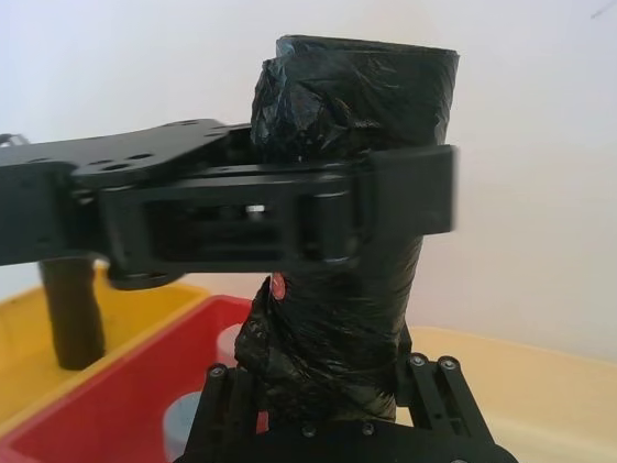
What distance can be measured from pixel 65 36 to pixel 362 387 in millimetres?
586

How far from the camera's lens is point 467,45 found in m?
0.380

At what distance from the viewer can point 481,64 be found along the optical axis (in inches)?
14.95

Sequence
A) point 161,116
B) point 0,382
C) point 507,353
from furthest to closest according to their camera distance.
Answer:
point 161,116 > point 0,382 > point 507,353

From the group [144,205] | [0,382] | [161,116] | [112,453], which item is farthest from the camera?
[161,116]

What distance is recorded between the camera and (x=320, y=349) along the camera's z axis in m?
0.133

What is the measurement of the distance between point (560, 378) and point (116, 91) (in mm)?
560

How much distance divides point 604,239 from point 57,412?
17.98 inches

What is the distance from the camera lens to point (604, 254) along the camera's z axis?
38.6cm

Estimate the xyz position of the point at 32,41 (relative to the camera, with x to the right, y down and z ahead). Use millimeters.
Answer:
(-356, -246, 555)

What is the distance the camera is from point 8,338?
427 mm

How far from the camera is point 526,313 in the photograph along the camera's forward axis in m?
0.423

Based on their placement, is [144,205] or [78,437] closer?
[144,205]

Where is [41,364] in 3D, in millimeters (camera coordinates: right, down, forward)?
(-271, 135, 437)

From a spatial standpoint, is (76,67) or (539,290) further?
(76,67)

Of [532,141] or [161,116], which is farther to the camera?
[161,116]

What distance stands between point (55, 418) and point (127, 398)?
65 millimetres

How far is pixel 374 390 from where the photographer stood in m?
0.140

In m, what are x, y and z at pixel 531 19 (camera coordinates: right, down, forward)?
(0.187, -0.177, 0.359)

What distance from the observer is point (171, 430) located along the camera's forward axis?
254 millimetres

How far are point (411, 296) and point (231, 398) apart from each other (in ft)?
1.144

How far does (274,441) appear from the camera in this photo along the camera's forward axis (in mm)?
109

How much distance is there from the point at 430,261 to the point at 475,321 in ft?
0.254
